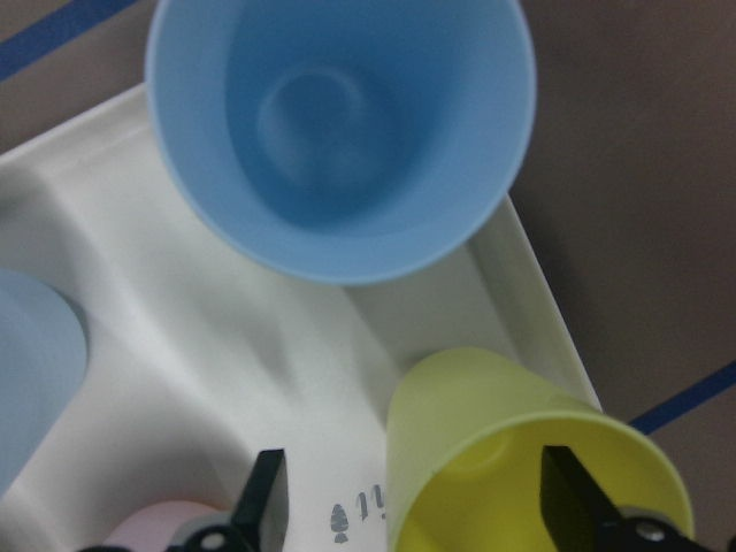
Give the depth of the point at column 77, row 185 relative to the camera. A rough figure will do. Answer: 18 centimetres
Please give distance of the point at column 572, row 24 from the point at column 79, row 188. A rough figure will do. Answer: 18 centimetres
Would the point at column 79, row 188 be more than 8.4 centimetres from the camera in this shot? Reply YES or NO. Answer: YES
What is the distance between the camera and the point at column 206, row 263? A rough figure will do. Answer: 19 centimetres
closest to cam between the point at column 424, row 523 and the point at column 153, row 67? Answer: The point at column 153, row 67
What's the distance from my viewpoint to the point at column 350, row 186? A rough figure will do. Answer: 18 centimetres
